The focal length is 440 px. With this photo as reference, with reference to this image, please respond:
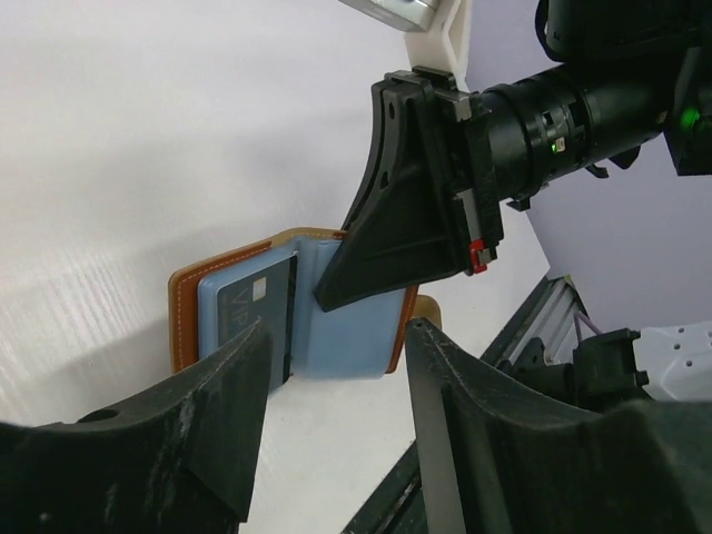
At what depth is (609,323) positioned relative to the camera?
739 mm

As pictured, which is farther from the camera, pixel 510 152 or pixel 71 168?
pixel 71 168

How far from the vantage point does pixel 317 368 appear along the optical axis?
0.260 metres

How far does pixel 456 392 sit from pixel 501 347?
489 millimetres

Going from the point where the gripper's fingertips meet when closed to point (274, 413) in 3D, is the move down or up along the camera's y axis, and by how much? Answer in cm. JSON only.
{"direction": "down", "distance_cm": 7.6}

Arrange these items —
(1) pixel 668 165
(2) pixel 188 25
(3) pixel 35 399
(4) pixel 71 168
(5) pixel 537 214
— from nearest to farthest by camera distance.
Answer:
(3) pixel 35 399 → (4) pixel 71 168 → (2) pixel 188 25 → (1) pixel 668 165 → (5) pixel 537 214

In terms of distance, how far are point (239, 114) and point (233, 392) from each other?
304 mm

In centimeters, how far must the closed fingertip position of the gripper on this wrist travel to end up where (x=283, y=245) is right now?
8.7

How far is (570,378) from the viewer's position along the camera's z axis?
1.571ft

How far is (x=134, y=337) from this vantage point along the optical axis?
245 mm

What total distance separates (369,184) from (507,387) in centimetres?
16.5

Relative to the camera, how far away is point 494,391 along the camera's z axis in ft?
0.271

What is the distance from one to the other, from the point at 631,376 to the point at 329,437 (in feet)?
0.991

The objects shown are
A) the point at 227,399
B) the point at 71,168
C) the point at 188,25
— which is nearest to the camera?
the point at 227,399

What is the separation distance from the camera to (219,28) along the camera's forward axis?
36.1 cm

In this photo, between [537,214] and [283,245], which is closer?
[283,245]

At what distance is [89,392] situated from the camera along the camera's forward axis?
22.2 centimetres

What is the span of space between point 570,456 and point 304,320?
21.5 centimetres

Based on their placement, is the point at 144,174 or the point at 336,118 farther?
the point at 336,118

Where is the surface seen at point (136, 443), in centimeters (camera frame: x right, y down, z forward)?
(-2.7, 2.1, 5.3)

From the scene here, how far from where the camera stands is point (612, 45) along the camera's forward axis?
19.1cm

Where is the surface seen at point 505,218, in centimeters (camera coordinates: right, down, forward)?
(22.2, -8.1, 65.9)

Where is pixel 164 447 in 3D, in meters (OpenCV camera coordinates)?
(-0.027, 0.024, 0.060)

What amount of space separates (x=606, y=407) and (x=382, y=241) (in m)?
0.341

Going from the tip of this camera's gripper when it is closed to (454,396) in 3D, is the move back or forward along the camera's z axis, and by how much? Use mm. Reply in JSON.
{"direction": "back", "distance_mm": 70}

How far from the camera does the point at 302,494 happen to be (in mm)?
290

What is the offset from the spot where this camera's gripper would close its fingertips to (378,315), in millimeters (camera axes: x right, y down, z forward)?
(18, 6, 106)
